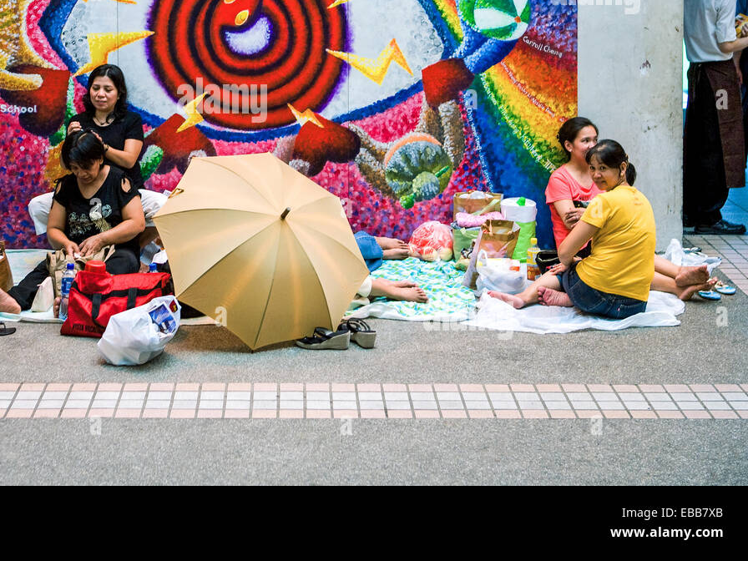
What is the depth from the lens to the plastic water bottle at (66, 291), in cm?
630.5
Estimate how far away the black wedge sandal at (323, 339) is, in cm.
568.8
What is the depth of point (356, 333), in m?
5.754
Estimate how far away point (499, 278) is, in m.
6.570
